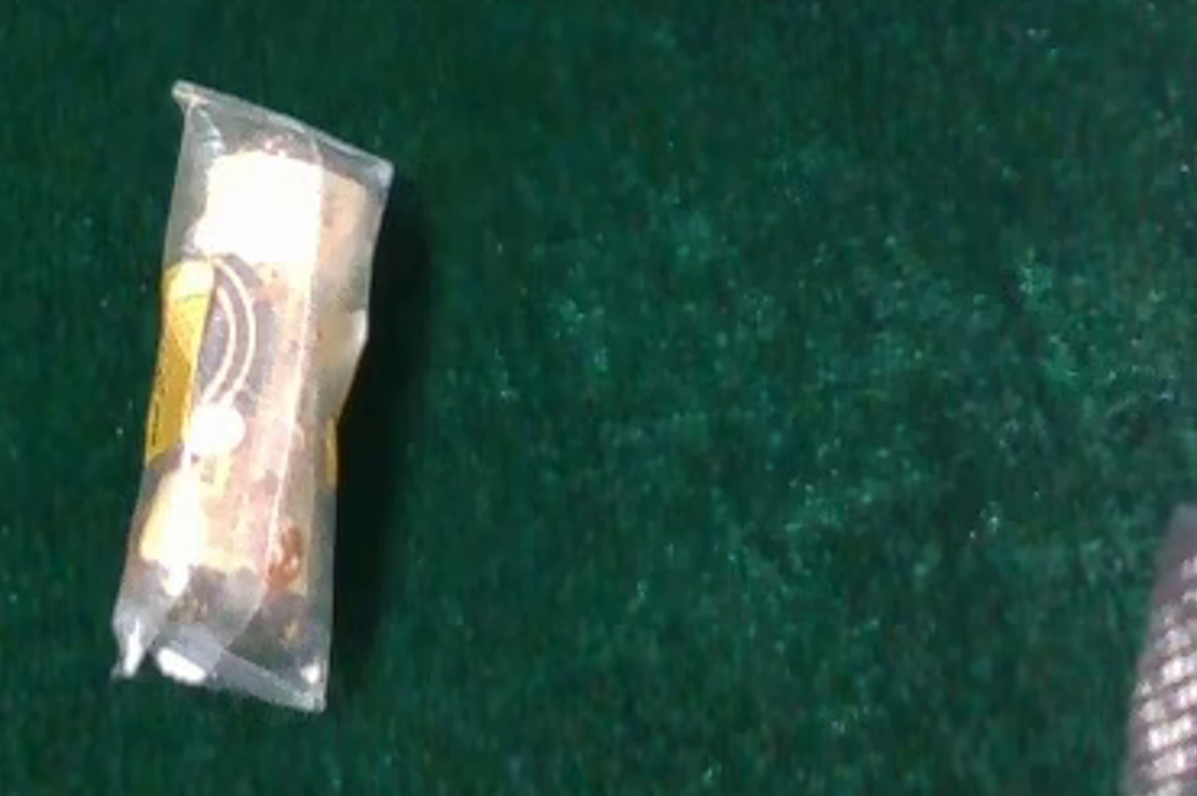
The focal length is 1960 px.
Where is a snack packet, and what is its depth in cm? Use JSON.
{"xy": [279, 205], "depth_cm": 44.1}
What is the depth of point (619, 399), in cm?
45.5
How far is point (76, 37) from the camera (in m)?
0.499
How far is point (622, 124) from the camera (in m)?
0.486
